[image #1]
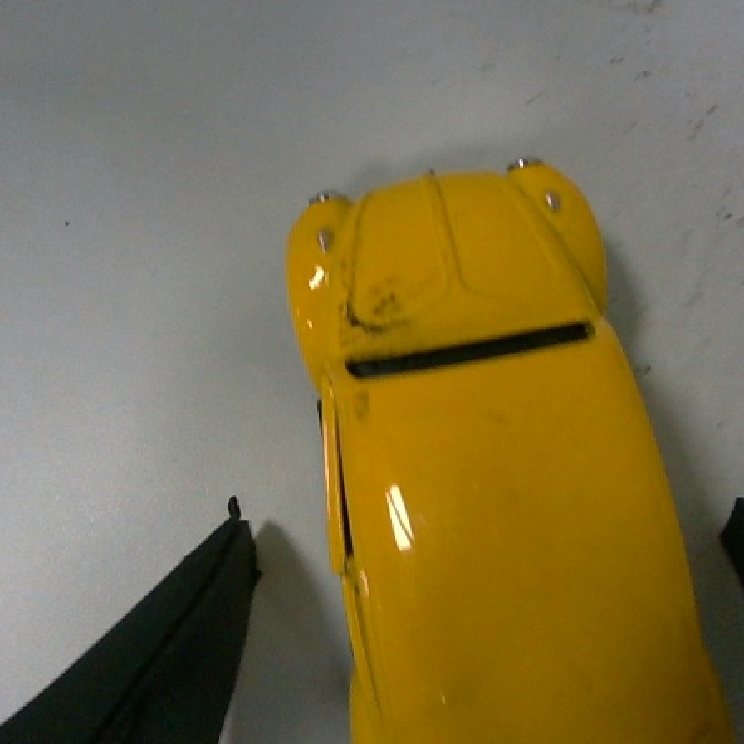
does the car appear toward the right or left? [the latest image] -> right
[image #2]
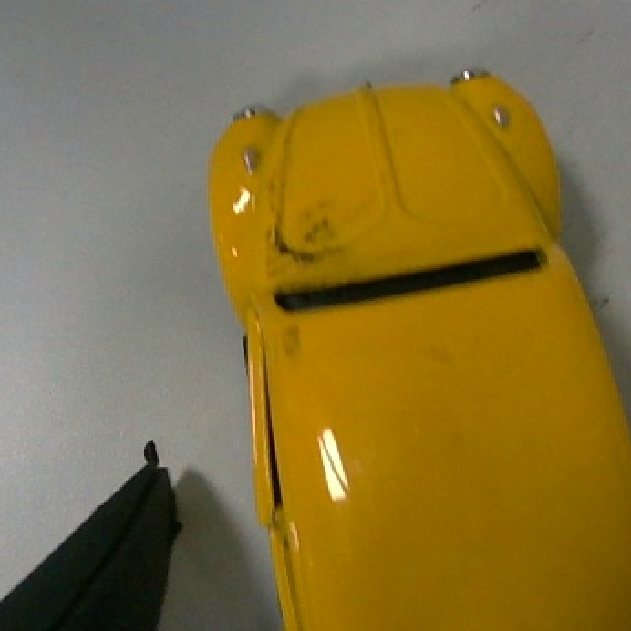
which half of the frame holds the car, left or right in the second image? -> right
